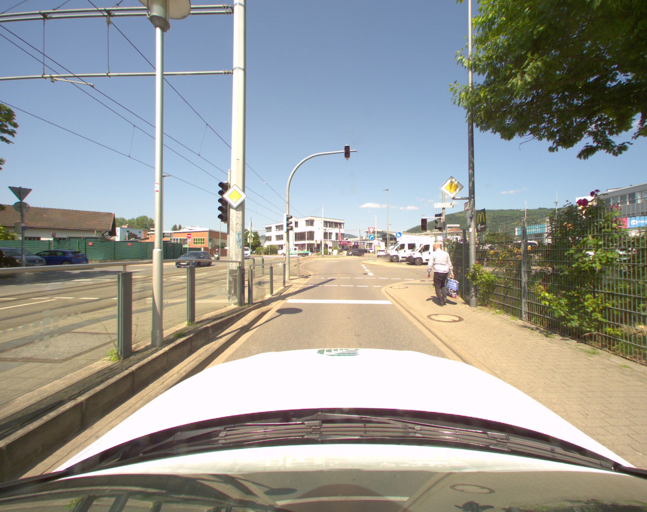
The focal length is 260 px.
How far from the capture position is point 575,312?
3878 mm

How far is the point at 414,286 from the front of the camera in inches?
415

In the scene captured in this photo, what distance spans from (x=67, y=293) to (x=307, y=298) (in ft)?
24.0

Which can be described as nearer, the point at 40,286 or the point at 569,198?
the point at 569,198

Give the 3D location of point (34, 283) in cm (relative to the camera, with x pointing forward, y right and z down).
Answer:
(1251, -1319, 124)

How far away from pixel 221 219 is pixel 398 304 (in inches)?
255

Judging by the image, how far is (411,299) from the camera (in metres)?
7.69

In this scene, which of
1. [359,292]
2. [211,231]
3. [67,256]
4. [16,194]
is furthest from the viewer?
[211,231]

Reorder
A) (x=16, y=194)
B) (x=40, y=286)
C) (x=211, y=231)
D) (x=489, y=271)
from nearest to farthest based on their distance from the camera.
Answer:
1. (x=489, y=271)
2. (x=40, y=286)
3. (x=16, y=194)
4. (x=211, y=231)

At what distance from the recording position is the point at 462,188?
628 cm

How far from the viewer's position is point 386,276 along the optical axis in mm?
15084

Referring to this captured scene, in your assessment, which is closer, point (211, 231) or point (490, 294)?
point (490, 294)

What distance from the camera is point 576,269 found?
389 cm

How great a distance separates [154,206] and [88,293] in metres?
7.17

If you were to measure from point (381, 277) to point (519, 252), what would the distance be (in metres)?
9.51

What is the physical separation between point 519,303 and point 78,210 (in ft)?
183

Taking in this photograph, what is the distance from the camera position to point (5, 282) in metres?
12.7

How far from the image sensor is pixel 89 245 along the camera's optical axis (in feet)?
82.3

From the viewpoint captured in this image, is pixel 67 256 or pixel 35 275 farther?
pixel 67 256

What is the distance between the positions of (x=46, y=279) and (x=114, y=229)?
4086cm

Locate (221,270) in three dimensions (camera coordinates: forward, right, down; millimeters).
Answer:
(17568, -6722, 913)

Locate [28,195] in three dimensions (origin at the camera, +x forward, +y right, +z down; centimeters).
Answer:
(1515, -1640, -332)

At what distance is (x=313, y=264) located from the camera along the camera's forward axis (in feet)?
86.0
